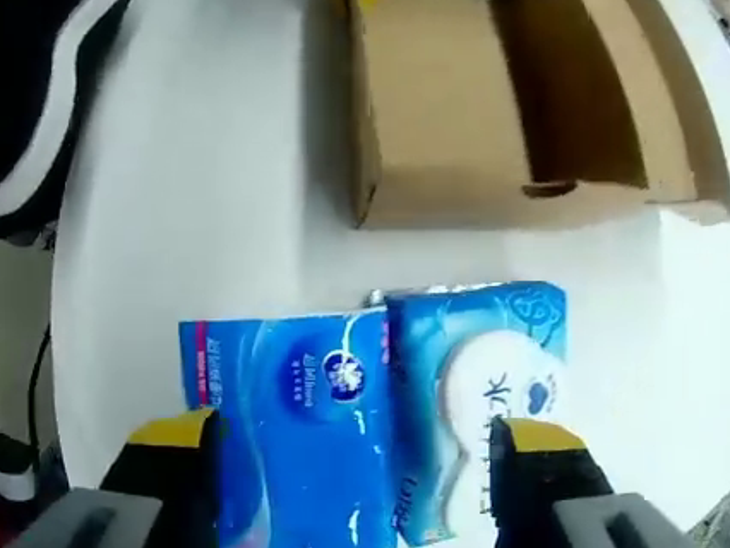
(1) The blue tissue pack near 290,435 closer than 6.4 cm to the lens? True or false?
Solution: false
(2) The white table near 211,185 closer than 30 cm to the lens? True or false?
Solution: true
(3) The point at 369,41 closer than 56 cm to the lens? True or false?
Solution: true
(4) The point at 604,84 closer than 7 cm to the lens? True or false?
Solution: false
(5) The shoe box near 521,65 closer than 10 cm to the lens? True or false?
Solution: false
